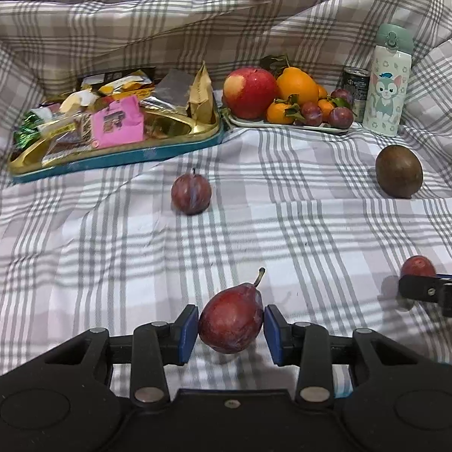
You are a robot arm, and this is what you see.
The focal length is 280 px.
Q1. In the actual world, the brown round fruit at (398, 171) is how far from the small red pear at (229, 323) in centimetres?
A1. ~26.9 centimetres

Q2. Give me the depth of the cat-print bottle. Measure in centimetres.
A2. ~33.3 centimetres

Q3. What would you say the width of the loose purple plum is in centimetres?
A3. ~3.9 centimetres

Q4. Calculate the distance from the white fruit plate at (322, 128) to the loose purple plum at (191, 191). Measure in centimetres.
A4. ~22.8 centimetres

Q5. Taking depth into account, what's the distance between the cat-print bottle at (387, 81) and the dark can at (356, 89) in centimetres?
A5. ~6.7 centimetres

